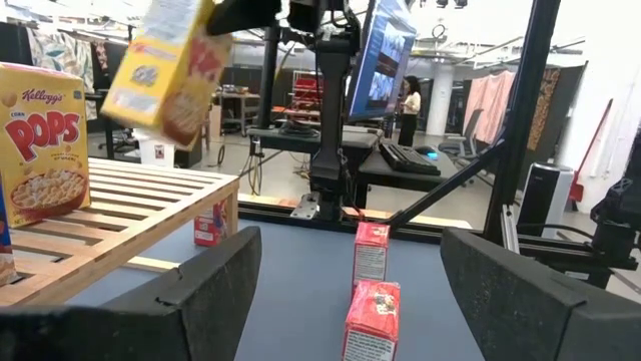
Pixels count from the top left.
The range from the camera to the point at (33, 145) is 26.1 centimeters.
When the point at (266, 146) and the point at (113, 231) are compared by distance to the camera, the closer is the point at (113, 231).
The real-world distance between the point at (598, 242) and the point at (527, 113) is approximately 33.4 centimeters.
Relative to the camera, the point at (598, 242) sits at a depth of 69.1 centimeters.
